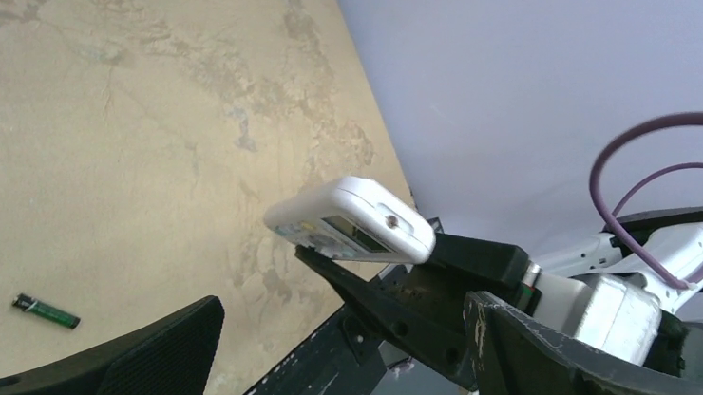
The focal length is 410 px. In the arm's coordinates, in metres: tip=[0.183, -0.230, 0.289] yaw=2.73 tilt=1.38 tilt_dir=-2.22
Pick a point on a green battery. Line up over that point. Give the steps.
Green battery: at (32, 307)
Going straight down, the gripper lands at: (70, 356)
Gap right in the image: about -0.035 m
Gap up in the image: about 0.030 m
Image right, in the arm's axes = (cos(yaw), sin(yaw)) = (cos(2.73), sin(2.73)) = (-0.916, 0.400)
Image up, in the arm's axes = (-sin(yaw), cos(yaw)) = (-0.400, -0.916)
Move = gap right * image right + gap up * image up = -0.035 * (-0.916, 0.400) + 0.030 * (-0.400, -0.916) = (0.020, -0.041) m
Target = tip + move = (0.183, -0.230) + (0.020, -0.041) = (0.203, -0.271) m
Distance to move = sqrt(0.020^2 + (-0.041)^2) = 0.046 m
Lined up before the move (within 0.02 m)? 0.046 >= 0.02, so no
